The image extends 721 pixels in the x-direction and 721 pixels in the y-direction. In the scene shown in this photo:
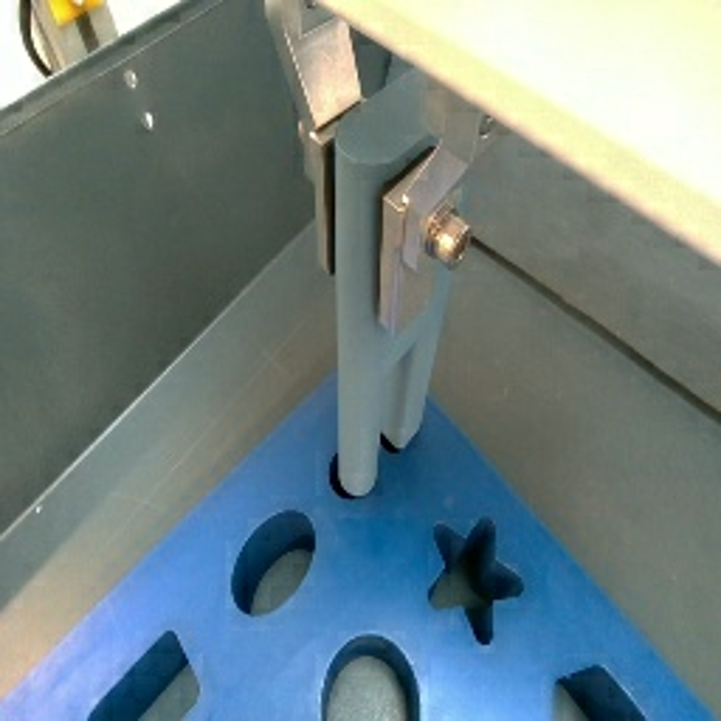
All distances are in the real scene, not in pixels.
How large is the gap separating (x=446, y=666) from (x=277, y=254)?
26.8cm

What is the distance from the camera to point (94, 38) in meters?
0.282

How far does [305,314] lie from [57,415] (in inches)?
6.87

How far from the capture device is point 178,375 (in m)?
0.323

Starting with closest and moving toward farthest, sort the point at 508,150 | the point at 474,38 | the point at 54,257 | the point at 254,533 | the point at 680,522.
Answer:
the point at 474,38, the point at 254,533, the point at 54,257, the point at 680,522, the point at 508,150

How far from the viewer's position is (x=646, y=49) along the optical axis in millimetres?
61

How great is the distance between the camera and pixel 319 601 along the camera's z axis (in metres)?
0.207

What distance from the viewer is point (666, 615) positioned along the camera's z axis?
25.0 cm

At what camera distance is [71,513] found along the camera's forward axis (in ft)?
0.910

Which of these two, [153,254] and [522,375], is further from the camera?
[522,375]

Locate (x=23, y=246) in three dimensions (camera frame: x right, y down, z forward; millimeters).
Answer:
(-180, -47, 238)

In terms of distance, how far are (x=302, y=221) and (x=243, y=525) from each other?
0.223m

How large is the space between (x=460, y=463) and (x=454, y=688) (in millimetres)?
82

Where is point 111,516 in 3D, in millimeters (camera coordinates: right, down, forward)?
(-153, 74, 276)

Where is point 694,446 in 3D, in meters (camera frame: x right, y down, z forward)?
(0.232, 0.044, 0.295)

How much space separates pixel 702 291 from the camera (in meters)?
0.298

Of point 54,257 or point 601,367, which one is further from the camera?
point 601,367

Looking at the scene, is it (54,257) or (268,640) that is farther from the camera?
(54,257)

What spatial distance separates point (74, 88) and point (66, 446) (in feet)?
0.542

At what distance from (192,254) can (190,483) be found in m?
0.121

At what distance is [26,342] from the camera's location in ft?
0.827

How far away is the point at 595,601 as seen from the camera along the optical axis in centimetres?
20.7

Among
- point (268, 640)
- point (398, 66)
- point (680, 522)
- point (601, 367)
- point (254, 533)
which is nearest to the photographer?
point (268, 640)
